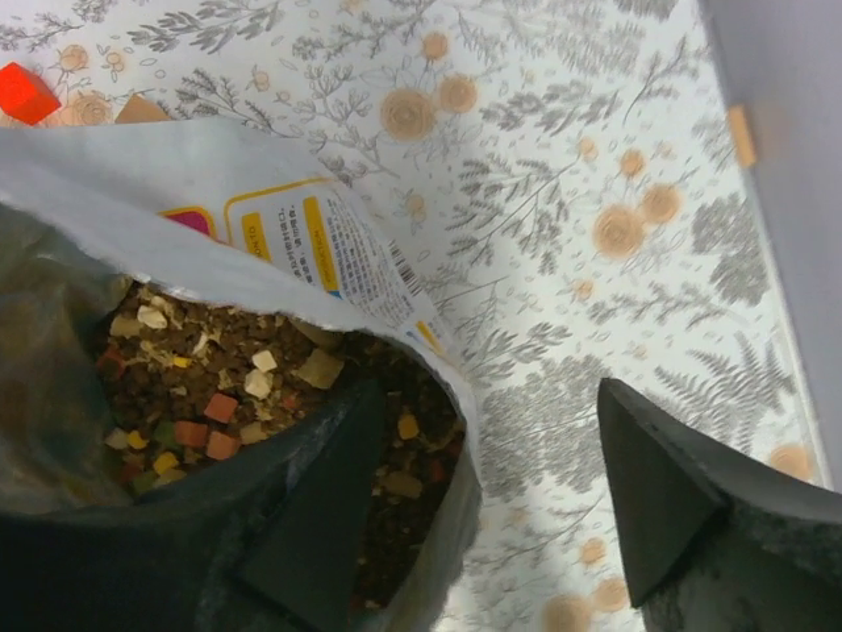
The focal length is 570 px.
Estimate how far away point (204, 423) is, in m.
0.300
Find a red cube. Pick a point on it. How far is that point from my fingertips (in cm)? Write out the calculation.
Where the fingertips would meet: pixel (489, 392), depth: about 14.9 cm
Red cube: pixel (16, 86), depth: about 36.8 cm
Forward = object depth - fingertip depth = 36.8 - 14.9 = 21.9 cm
Right of the fingertips: about -31.0 cm
Down from the fingertips: about -17.2 cm
Distance = sqrt(forward^2 + right^2 + down^2) = sqrt(21.9^2 + (-31.0)^2 + (-17.2)^2) = 41.7 cm
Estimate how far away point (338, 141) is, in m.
0.417
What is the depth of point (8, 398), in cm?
23.1
